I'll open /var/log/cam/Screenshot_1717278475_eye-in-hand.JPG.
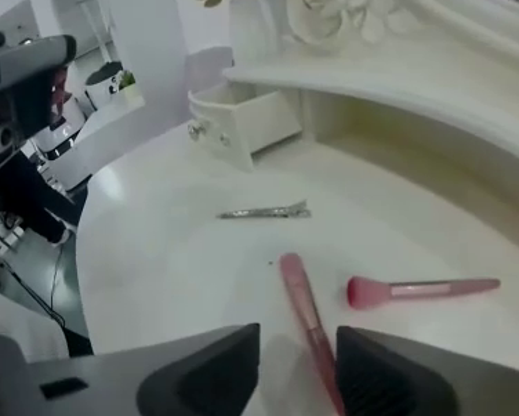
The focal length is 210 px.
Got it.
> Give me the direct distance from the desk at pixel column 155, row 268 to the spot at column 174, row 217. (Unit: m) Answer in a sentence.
The direct distance between the desk at pixel column 155, row 268 and the spot at column 174, row 217 works out to 0.059 meters.
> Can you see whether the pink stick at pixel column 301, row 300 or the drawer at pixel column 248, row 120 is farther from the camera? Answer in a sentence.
Of the pair the pink stick at pixel column 301, row 300 and the drawer at pixel column 248, row 120, the one farther out is the drawer.
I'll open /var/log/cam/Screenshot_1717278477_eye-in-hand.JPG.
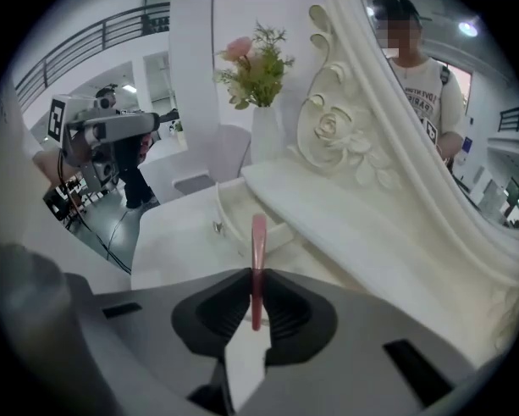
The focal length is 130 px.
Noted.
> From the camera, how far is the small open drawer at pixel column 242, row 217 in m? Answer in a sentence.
The small open drawer at pixel column 242, row 217 sits 0.273 meters from the camera.
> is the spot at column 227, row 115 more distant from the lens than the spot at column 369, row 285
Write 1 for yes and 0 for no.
1
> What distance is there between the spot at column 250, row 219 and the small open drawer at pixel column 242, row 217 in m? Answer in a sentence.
The straight-line distance between the spot at column 250, row 219 and the small open drawer at pixel column 242, row 217 is 0.018 meters.
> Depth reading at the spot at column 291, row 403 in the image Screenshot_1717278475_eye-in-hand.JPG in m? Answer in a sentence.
Relative to the camera, the spot at column 291, row 403 in the image Screenshot_1717278475_eye-in-hand.JPG sits at a depth of 0.086 meters.
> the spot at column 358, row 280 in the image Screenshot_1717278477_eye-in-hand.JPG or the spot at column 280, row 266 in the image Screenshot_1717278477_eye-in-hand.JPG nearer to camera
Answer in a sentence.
Of the spot at column 358, row 280 in the image Screenshot_1717278477_eye-in-hand.JPG and the spot at column 280, row 266 in the image Screenshot_1717278477_eye-in-hand.JPG, the one in front from the camera's view is the spot at column 358, row 280 in the image Screenshot_1717278477_eye-in-hand.JPG.
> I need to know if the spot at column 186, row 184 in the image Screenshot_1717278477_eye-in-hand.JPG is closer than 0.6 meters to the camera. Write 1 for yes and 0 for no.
0
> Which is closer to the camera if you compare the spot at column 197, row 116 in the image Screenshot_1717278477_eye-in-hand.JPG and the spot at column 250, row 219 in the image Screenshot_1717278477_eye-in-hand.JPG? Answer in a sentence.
In the comparison between the spot at column 197, row 116 in the image Screenshot_1717278477_eye-in-hand.JPG and the spot at column 250, row 219 in the image Screenshot_1717278477_eye-in-hand.JPG, the closer to the camera is the spot at column 250, row 219 in the image Screenshot_1717278477_eye-in-hand.JPG.
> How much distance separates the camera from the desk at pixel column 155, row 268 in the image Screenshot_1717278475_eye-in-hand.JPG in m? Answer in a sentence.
The distance from the camera to the desk at pixel column 155, row 268 in the image Screenshot_1717278475_eye-in-hand.JPG is 0.176 meters.
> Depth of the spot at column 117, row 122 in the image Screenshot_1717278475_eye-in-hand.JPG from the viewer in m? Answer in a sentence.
In camera coordinates, the spot at column 117, row 122 in the image Screenshot_1717278475_eye-in-hand.JPG has a depth of 0.809 meters.
